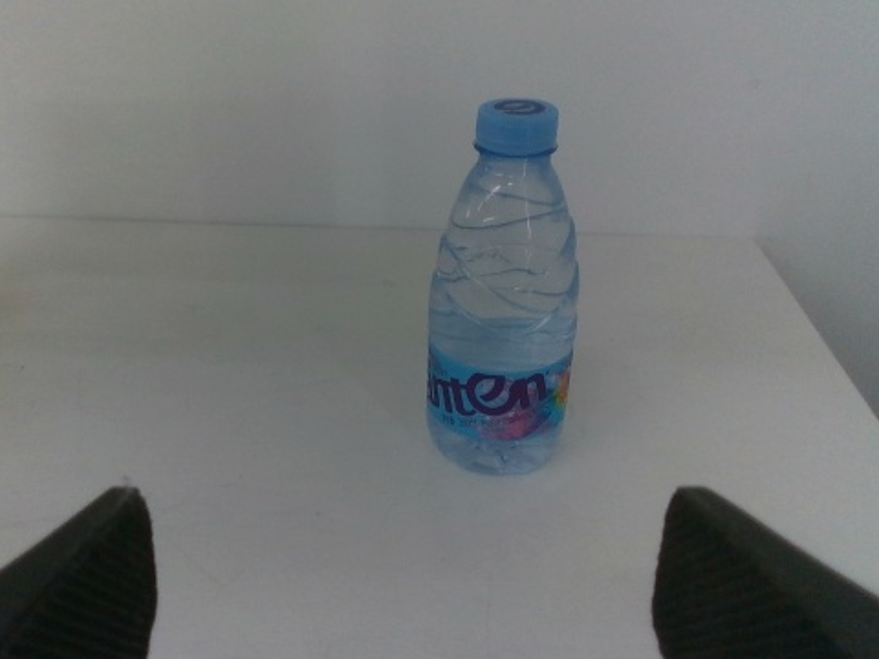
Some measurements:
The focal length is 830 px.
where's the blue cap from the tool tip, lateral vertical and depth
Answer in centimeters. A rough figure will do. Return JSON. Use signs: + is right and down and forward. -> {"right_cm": 5, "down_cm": -4, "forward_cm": 22}
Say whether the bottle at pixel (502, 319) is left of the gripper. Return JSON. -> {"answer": false}
